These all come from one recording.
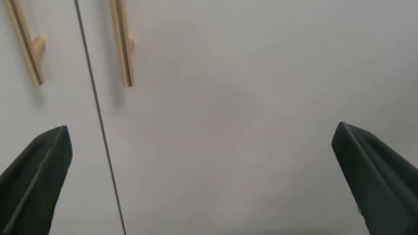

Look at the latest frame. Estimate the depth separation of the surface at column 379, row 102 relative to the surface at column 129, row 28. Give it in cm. The surface at column 379, row 102 is 6.4 centimeters farther back.
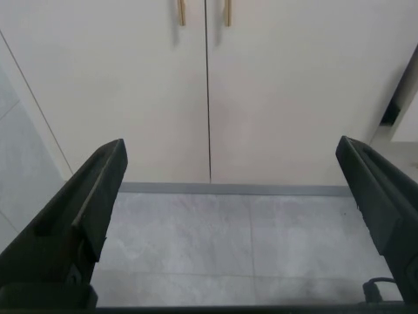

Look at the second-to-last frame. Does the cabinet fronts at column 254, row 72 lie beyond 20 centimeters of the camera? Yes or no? yes
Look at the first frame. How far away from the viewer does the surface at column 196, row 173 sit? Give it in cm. It's about 41.4 centimeters away.
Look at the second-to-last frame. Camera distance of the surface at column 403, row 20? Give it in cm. Around 30.2 centimeters.
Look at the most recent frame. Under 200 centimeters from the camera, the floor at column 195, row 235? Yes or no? yes
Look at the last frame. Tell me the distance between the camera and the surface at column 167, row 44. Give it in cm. It's 56.5 centimeters away.
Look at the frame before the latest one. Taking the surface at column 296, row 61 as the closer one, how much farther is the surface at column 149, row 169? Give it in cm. The surface at column 149, row 169 is 8.4 centimeters farther back.
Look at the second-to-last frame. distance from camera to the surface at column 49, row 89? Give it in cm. Somewhere near 32.8 centimeters.
